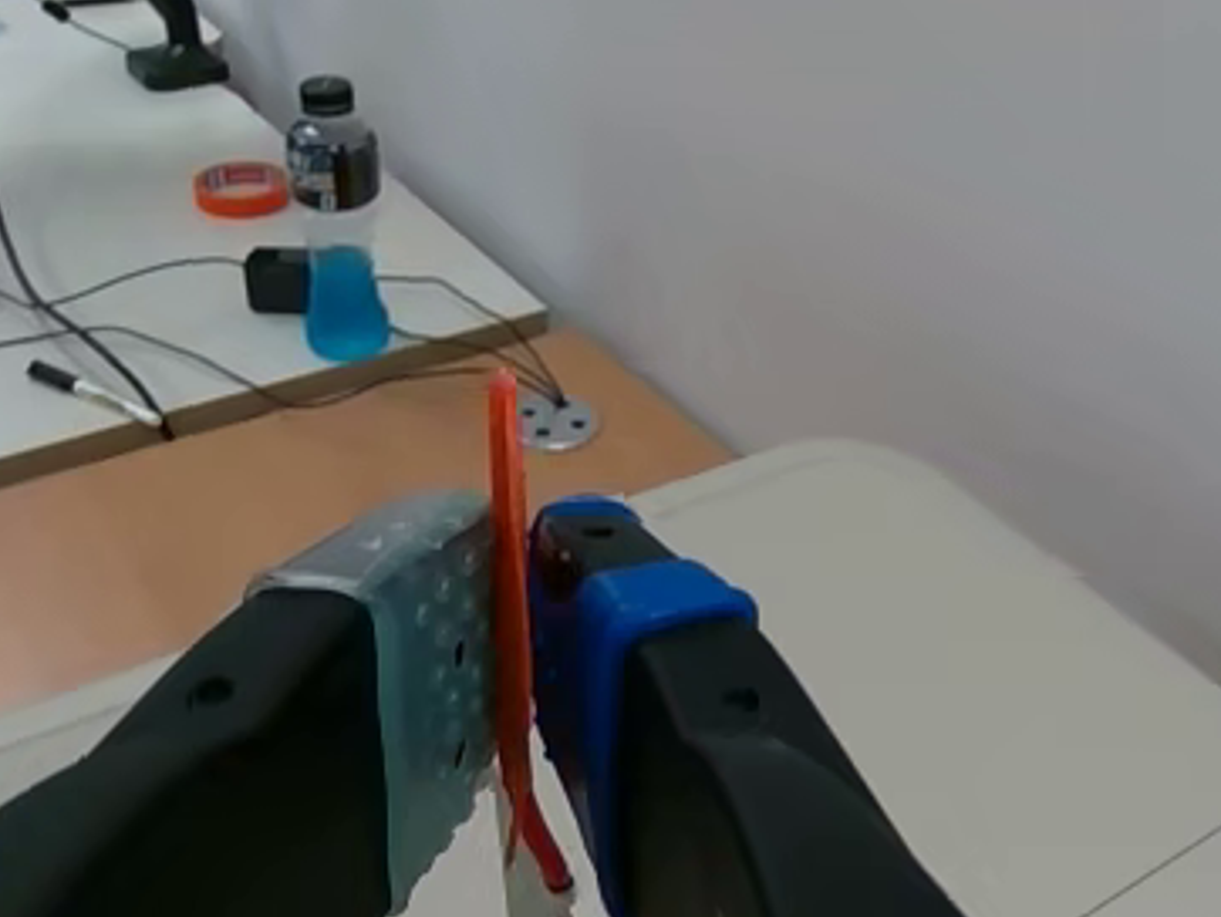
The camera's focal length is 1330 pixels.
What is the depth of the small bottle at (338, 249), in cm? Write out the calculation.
Actual size ≈ 22.0 cm
Endpoints: (329, 78), (345, 357)
Size in pixels = √((345 - 329)² + (357 - 78)²) = 279 px
Distance = focal length · actual size / size in pixels = 1330 · 22.0 / 279 = 104.9 cm
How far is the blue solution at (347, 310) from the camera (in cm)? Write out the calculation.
Actual size ≈ 8.9 cm
Endpoints: (347, 247), (347, 359)
Size in pixels = 359 - 247 = 112 px
Distance = focal length · actual size / size in pixels = 1330 · 8.9 / 112 = 105.7 cm
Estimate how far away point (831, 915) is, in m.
0.07
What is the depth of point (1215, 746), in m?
0.53
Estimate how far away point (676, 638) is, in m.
0.10
